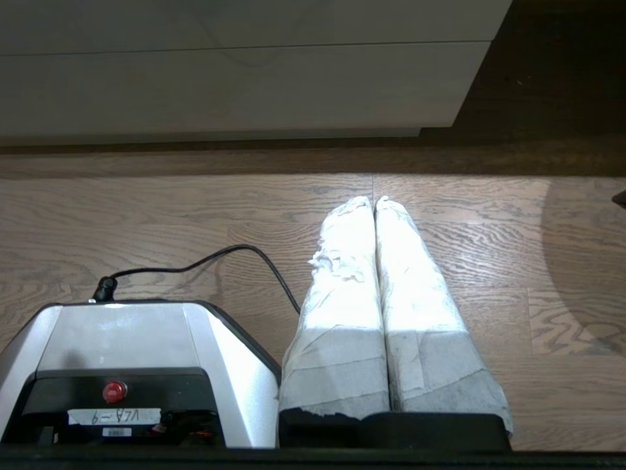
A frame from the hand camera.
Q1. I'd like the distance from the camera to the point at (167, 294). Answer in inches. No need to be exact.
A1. 35 in

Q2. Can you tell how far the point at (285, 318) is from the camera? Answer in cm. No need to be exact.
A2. 85 cm

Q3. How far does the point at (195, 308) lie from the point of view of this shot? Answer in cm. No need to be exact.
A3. 61 cm

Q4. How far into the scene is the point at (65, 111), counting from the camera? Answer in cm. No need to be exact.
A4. 79 cm

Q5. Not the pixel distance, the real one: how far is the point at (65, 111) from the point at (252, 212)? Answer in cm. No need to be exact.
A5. 39 cm

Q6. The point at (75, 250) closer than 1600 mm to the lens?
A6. yes

